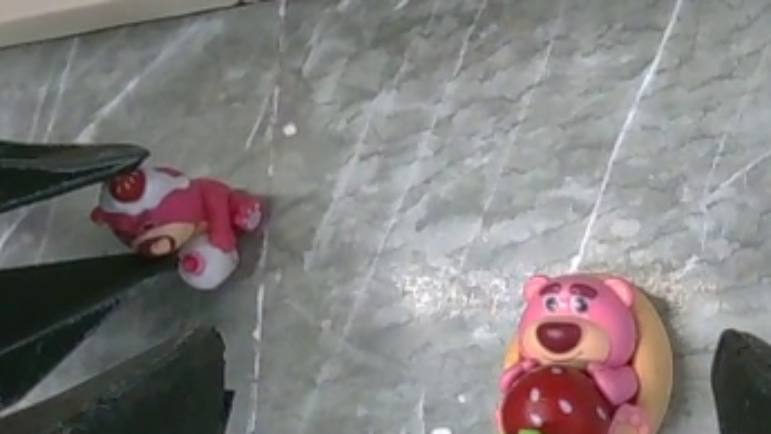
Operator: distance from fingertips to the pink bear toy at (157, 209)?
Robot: approx. 21.3 centimetres
